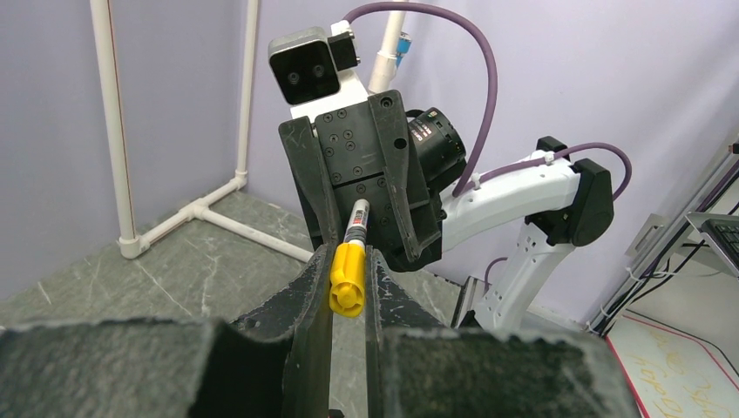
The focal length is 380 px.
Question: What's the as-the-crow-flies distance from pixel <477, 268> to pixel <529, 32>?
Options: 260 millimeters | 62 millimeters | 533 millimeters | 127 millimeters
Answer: 533 millimeters

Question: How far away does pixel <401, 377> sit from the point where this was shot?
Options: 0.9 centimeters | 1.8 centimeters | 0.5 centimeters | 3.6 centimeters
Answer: 3.6 centimeters

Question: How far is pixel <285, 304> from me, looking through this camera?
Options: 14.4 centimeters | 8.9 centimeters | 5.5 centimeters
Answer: 8.9 centimeters

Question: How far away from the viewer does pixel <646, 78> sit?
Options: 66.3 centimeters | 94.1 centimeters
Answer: 66.3 centimeters

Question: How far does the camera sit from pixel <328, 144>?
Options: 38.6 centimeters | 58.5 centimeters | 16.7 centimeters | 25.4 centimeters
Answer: 25.4 centimeters

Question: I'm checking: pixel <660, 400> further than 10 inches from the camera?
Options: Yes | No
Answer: Yes

